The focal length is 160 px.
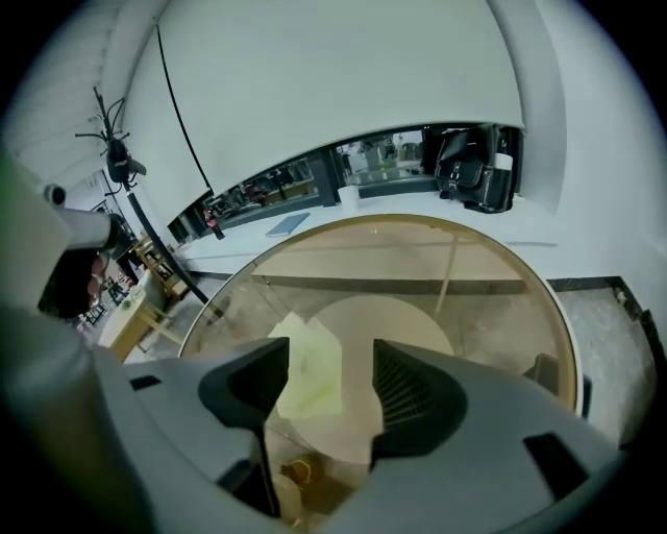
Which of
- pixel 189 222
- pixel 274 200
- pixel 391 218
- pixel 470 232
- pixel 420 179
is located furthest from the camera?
pixel 189 222

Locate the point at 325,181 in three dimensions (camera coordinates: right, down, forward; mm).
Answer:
(-30, -404, 713)

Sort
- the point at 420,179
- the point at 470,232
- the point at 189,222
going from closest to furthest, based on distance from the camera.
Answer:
the point at 470,232, the point at 420,179, the point at 189,222

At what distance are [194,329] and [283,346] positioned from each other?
1.016 ft

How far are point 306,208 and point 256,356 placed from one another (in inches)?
36.45

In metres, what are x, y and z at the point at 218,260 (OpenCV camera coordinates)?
(-0.856, -0.036, 1.038)

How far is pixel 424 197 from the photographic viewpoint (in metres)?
0.584

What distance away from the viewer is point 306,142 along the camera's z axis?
56.5cm

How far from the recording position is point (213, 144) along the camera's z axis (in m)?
0.665

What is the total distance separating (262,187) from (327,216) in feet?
2.492

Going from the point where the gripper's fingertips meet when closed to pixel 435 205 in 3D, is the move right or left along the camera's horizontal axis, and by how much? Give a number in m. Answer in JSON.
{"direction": "right", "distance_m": 0.394}

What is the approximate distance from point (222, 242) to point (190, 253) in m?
0.713

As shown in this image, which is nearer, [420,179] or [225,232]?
[420,179]

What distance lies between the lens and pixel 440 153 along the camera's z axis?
1.537 ft

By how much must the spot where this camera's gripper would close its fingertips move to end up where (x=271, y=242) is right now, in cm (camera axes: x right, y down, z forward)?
(-26.9, -15.6, 58.4)

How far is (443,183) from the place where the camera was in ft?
1.588

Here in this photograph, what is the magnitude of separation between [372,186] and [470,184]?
17.89 inches

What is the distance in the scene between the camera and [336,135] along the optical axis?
519 mm

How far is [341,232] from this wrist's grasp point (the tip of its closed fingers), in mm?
360

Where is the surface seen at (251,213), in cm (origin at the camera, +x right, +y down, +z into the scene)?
(-62.1, -40.0, 111.1)

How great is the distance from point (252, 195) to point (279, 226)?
693 millimetres

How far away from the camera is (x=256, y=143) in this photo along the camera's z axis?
2.026ft

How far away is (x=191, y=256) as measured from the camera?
127.4 cm

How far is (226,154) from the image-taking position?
69.5 cm

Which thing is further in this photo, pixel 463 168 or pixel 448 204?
pixel 448 204

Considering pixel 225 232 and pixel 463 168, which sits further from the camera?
pixel 225 232
